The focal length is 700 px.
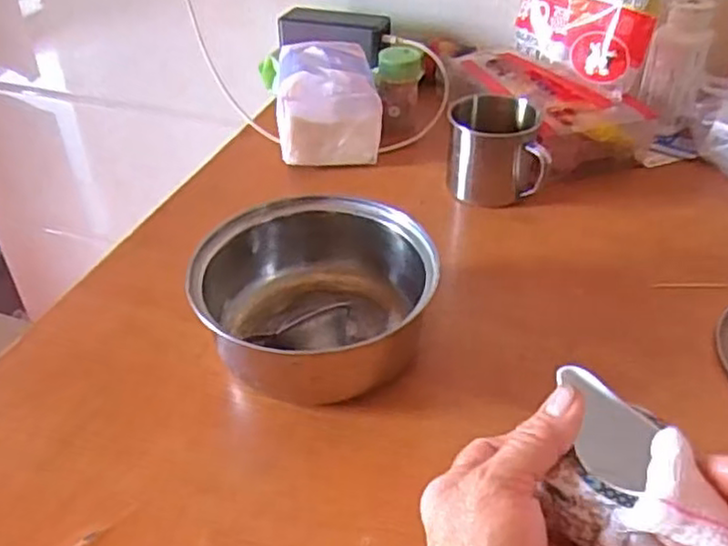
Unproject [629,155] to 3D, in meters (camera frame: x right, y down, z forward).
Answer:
(0.264, -0.117, 0.695)

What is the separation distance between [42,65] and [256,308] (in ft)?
7.73

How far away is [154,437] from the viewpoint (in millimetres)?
453

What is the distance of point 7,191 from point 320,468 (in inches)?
51.87

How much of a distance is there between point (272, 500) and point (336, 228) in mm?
193

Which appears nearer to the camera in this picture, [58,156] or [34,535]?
[34,535]

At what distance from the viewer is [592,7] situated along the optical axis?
68.5 centimetres

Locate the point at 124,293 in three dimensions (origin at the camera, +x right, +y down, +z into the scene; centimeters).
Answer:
(-18.7, 1.6, 54.5)

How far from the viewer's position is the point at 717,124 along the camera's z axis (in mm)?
683

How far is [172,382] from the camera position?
489 millimetres

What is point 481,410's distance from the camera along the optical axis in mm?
460

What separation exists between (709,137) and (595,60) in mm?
137

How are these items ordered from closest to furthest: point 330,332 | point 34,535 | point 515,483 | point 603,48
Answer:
point 515,483
point 34,535
point 330,332
point 603,48

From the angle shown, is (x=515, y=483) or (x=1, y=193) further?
(x=1, y=193)

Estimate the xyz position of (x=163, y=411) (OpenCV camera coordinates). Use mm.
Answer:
(-135, 93, 469)

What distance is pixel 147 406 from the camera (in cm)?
47.3

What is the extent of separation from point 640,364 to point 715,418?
60 millimetres

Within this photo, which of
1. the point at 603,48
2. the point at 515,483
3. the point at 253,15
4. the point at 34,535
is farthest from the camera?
the point at 253,15

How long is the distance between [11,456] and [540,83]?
0.59 metres

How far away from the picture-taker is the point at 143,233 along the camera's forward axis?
0.61 m

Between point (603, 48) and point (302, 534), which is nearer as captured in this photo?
point (302, 534)

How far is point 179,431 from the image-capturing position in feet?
1.50

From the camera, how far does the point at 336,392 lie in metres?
0.45
